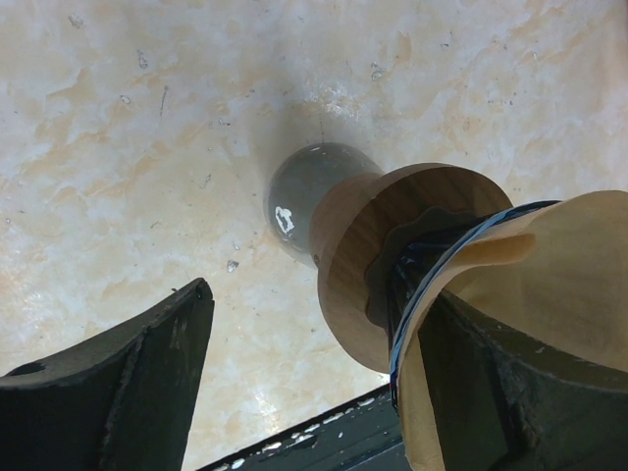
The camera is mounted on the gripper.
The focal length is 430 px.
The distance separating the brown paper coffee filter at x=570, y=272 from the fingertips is 8.8cm.
